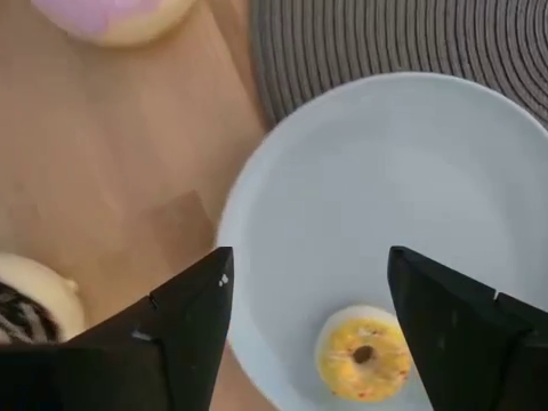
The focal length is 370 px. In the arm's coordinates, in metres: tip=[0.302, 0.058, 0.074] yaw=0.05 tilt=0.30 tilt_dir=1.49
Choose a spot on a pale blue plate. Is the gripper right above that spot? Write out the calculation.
Pale blue plate: at (298, 184)
Spot straight below the gripper: (298, 229)
Error right in the picture ≈ 0.000 m
Error up in the picture ≈ 0.024 m
Picture right, in the arm's axes = (cos(yaw), sin(yaw)) = (cos(0.05), sin(0.05)) = (0.999, 0.050)
Picture up, in the arm's axes = (-sin(yaw), cos(yaw)) = (-0.050, 0.999)
Move = error right * picture right + error up * picture up = 0.000 * (0.999, 0.050) + 0.024 * (-0.050, 0.999) = (-0.001, 0.024) m
Goal = tip + move = (0.302, 0.058) + (-0.001, 0.024) = (0.301, 0.082) m
Length of the move = sqrt((-0.001)^2 + 0.024^2) = 0.024 m
Lined up (within 0.02 m)? 0.024 >= 0.02, so no
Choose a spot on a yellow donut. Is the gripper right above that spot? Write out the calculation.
Yellow donut: at (364, 353)
Spot straight below the gripper: (298, 229)
Error right in the picture ≈ 0.035 m
Error up in the picture ≈ -0.064 m
Picture right, in the arm's axes = (cos(yaw), sin(yaw)) = (cos(0.05), sin(0.05)) = (0.999, 0.050)
Picture up, in the arm's axes = (-sin(yaw), cos(yaw)) = (-0.050, 0.999)
Move = error right * picture right + error up * picture up = 0.035 * (0.999, 0.050) + (-0.064) * (-0.050, 0.999) = (0.038, -0.062) m
Goal = tip + move = (0.302, 0.058) + (0.038, -0.062) = (0.340, -0.004) m
Length of the move = sqrt(0.038^2 + (-0.062)^2) = 0.073 m
Lined up (within 0.02 m)? 0.073 >= 0.02, so no
